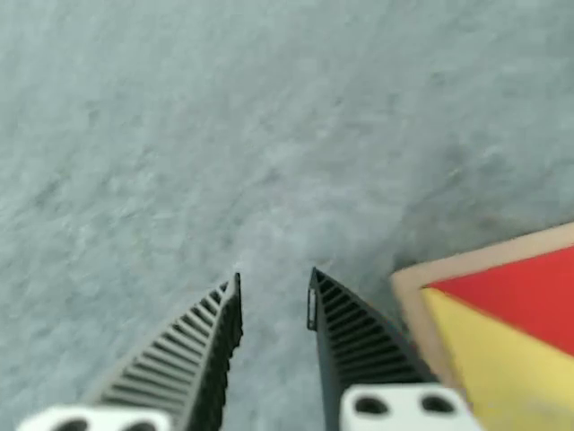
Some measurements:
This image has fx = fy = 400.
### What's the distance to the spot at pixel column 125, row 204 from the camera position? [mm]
Approximately 222 millimetres.

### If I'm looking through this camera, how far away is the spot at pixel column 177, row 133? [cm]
It's roughly 23.1 centimetres from the lens.

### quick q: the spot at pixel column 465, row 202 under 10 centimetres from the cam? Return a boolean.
false

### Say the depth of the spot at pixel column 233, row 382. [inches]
Maybe 7.1 inches.

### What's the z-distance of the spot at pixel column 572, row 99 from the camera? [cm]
18.6 centimetres.

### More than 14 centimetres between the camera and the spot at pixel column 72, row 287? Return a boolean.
true

